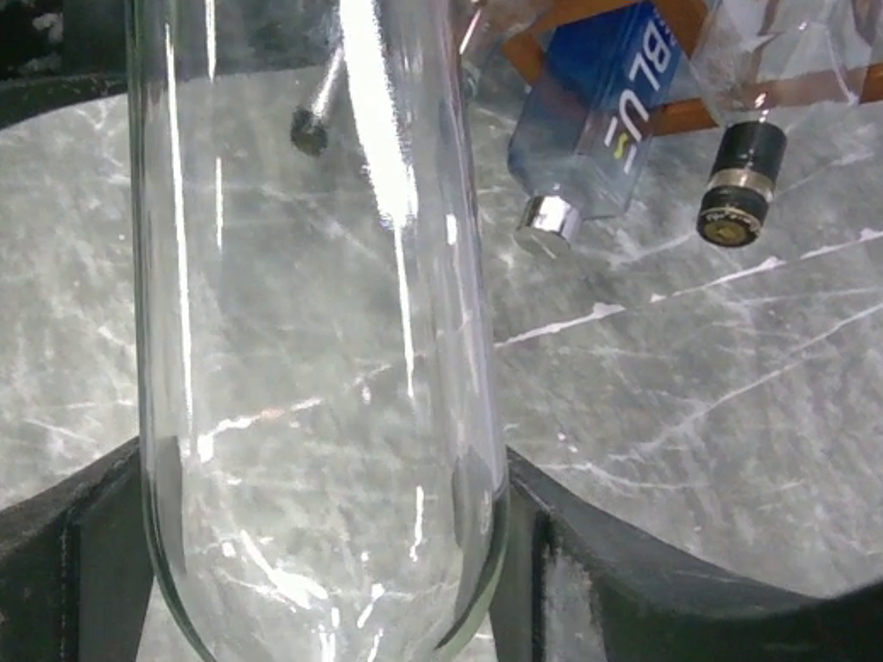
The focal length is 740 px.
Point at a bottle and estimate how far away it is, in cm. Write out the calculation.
Location: (790, 31)
Edge pixels: (694, 77), (840, 110)
Apparent size = √((840 - 694)² + (110 - 77)²) = 150 px
Physical size ≈ 7.0 cm
Depth = focal length · physical size / apparent size = 740 · 7.0 / 150 = 34.5 cm
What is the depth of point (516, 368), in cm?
48.2
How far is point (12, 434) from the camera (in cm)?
47.8
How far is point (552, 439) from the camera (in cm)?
46.8
